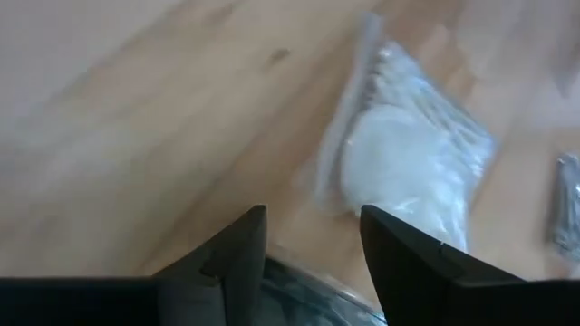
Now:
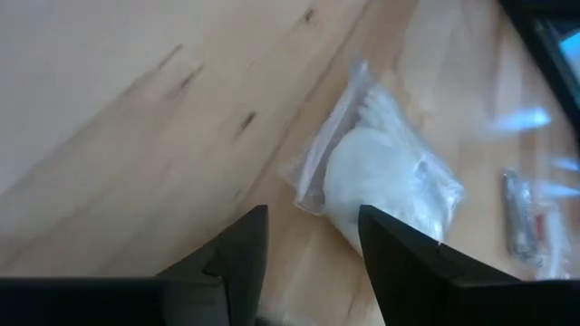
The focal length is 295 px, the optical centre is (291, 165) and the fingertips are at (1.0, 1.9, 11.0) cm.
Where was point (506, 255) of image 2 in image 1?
[541, 245]
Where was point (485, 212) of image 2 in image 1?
[529, 199]
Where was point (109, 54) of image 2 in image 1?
out of view
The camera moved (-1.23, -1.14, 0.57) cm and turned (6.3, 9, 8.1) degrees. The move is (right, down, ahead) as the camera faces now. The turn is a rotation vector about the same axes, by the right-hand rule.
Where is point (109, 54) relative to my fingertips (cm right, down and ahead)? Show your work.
Same point in image 1: out of view, so can't triangulate
Depth by eye ≈ 9.5 cm
Right of the camera ≈ -6.0 cm
Down from the camera ≈ -3.6 cm
From the fingertips = (right, down, depth) - fingertips = (-6.0, -3.6, 9.5) - (1.0, 1.9, 11.0) = (-7.0, -5.5, -1.5) cm
Between the fingers? no
